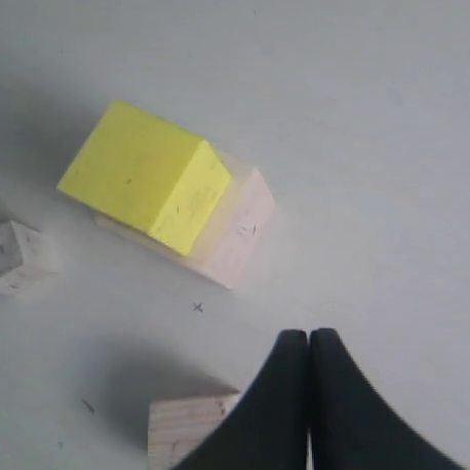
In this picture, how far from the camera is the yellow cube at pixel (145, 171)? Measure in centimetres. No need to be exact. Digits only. 27
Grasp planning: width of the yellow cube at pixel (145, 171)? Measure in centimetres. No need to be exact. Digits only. 8
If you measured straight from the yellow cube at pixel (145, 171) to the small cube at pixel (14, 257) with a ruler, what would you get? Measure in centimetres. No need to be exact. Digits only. 17
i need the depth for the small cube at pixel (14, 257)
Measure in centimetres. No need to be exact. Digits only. 38
